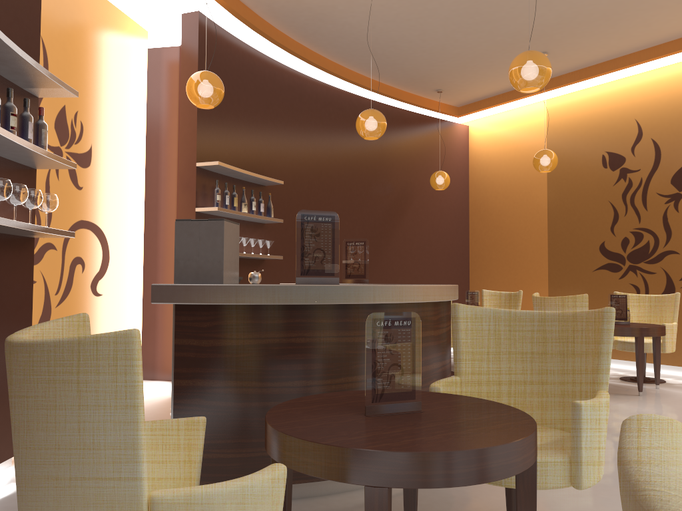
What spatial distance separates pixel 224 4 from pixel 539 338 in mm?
4700

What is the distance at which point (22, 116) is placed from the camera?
10.7 ft

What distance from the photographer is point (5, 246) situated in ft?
10.8

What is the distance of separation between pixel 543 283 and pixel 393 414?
7450mm

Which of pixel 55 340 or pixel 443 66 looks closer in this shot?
pixel 55 340

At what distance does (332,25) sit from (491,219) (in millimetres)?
4416

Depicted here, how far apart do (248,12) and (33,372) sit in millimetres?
5714

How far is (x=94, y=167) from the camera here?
544cm

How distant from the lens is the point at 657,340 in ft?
20.6

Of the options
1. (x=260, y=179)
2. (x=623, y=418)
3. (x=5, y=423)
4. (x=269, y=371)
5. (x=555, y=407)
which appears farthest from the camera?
(x=260, y=179)

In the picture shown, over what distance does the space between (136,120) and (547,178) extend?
5866 millimetres

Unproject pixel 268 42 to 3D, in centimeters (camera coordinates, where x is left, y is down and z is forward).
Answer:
(84, -246, 681)

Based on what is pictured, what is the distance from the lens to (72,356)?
118 centimetres

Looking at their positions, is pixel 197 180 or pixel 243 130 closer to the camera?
pixel 197 180

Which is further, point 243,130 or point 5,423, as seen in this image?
point 243,130

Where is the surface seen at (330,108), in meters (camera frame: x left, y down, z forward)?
(0.15, -2.00, 8.03)

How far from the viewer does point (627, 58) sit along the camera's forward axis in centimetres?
744

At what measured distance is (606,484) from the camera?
3271mm

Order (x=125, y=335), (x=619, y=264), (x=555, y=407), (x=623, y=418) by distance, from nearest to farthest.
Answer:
(x=125, y=335)
(x=555, y=407)
(x=623, y=418)
(x=619, y=264)

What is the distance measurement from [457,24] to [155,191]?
3.88m

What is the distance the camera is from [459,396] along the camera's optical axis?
7.43 feet

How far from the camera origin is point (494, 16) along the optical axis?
21.0 ft

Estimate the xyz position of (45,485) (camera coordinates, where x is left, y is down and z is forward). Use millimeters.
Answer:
(621, 484, 1242)
